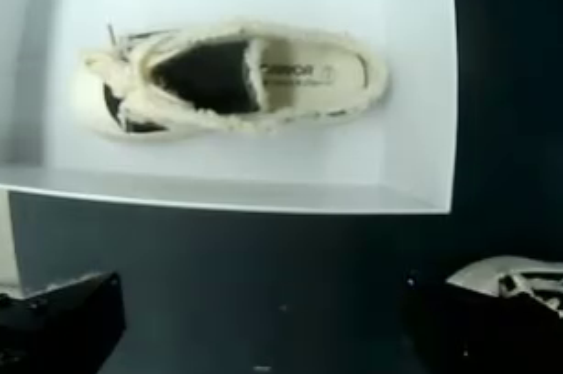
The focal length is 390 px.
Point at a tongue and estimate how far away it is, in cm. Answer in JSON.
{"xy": [215, 79], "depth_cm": 28.2}
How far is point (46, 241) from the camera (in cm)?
34.3
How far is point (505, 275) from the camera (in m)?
0.312
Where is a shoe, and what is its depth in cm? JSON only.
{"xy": [252, 79], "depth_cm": 26.1}
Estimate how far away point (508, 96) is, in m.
0.347
